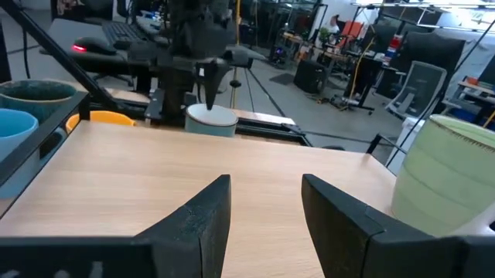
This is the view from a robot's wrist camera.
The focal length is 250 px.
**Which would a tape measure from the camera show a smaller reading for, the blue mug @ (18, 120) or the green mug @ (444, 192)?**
the green mug

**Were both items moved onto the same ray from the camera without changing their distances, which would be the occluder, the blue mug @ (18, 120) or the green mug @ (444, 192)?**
the green mug

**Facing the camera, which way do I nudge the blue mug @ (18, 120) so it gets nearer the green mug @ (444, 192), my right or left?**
left

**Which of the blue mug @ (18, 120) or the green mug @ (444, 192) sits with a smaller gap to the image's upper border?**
the blue mug

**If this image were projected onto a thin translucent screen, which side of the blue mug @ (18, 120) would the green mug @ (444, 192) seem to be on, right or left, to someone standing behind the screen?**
left

